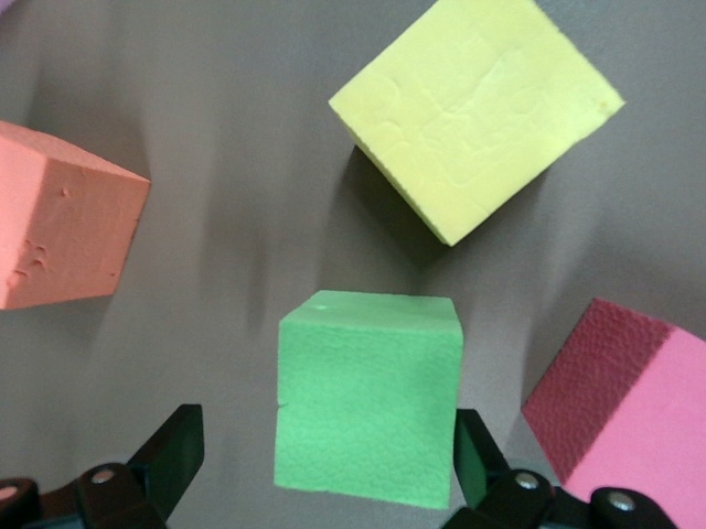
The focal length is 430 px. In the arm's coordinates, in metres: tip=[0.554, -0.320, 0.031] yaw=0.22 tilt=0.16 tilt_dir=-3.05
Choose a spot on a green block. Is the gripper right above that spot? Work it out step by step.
Green block: pixel (366, 398)
Spot straight below the gripper: (329, 430)
Offset right in the image ≈ 0.018 m
Offset up in the image ≈ 0.021 m
Image right, in the arm's axes = (cos(yaw), sin(yaw)) = (cos(0.22), sin(0.22)) = (0.976, 0.218)
Image up, in the arm's axes = (-sin(yaw), cos(yaw)) = (-0.218, 0.976)
Move = offset right × image right + offset up × image up = 0.018 × (0.976, 0.218) + 0.021 × (-0.218, 0.976) = (0.013, 0.024) m
New position = tip + move = (0.554, -0.320) + (0.013, 0.024) = (0.567, -0.296) m
Distance to move = √(0.013² + 0.024²) = 0.027 m
Lined up (within 0.02 m)? 0.027 ≥ 0.02, so no
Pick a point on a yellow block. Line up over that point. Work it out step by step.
Yellow block: pixel (477, 110)
Spot straight below the gripper: (329, 430)
Offset right in the image ≈ 0.052 m
Offset up in the image ≈ 0.110 m
Image right, in the arm's axes = (cos(yaw), sin(yaw)) = (cos(0.22), sin(0.22)) = (0.976, 0.218)
Image up, in the arm's axes = (-sin(yaw), cos(yaw)) = (-0.218, 0.976)
Move = offset right × image right + offset up × image up = 0.052 × (0.976, 0.218) + 0.110 × (-0.218, 0.976) = (0.027, 0.119) m
New position = tip + move = (0.554, -0.320) + (0.027, 0.119) = (0.581, -0.201) m
Distance to move = √(0.027² + 0.119²) = 0.122 m
Lined up to begin with (within 0.02 m)? 0.122 ≥ 0.02, so no
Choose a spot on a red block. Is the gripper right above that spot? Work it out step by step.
Red block: pixel (629, 409)
Spot straight below the gripper: (329, 430)
Offset right in the image ≈ 0.097 m
Offset up in the image ≈ 0.020 m
Image right, in the arm's axes = (cos(yaw), sin(yaw)) = (cos(0.22), sin(0.22)) = (0.976, 0.218)
Image up, in the arm's axes = (-sin(yaw), cos(yaw)) = (-0.218, 0.976)
Move = offset right × image right + offset up × image up = 0.097 × (0.976, 0.218) + 0.020 × (-0.218, 0.976) = (0.090, 0.041) m
New position = tip + move = (0.554, -0.320) + (0.090, 0.041) = (0.644, -0.279) m
Distance to move = √(0.090² + 0.041²) = 0.099 m
Lined up (within 0.02 m)? 0.099 ≥ 0.02, so no
